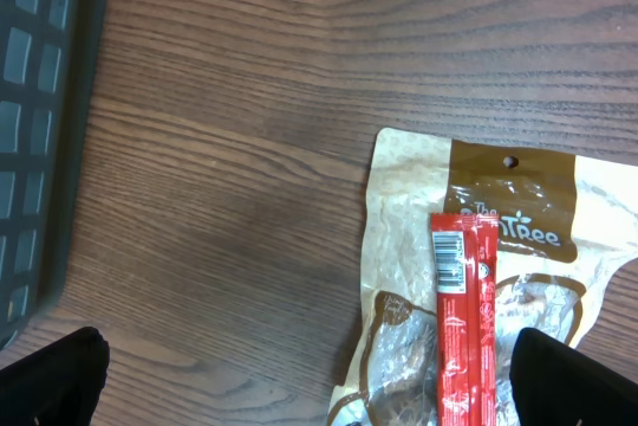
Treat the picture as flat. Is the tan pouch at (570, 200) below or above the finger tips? Above
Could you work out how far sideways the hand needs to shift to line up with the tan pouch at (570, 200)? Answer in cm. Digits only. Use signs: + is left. -14.9
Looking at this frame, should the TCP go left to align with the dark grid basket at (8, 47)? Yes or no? Yes
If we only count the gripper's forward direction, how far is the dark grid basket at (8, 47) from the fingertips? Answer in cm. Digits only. 13.1
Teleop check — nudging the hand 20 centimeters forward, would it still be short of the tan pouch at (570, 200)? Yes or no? No
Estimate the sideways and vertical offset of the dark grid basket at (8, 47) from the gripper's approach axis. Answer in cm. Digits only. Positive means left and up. [14.3, 6.3]
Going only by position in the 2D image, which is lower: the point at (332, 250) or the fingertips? The fingertips
